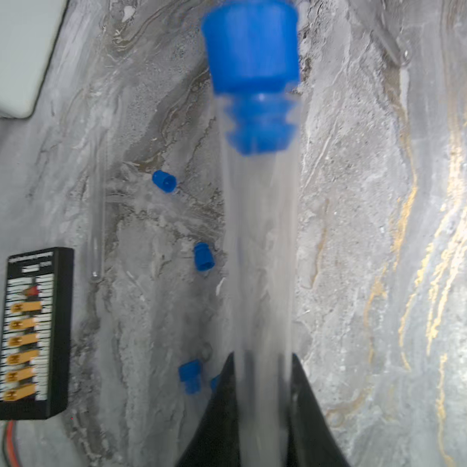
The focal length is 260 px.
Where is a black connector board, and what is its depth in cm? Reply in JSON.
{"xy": [37, 309], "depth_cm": 25.0}
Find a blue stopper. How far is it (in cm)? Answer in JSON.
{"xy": [203, 257], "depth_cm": 22.5}
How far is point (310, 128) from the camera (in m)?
0.226
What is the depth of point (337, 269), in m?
0.200
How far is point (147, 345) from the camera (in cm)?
23.1
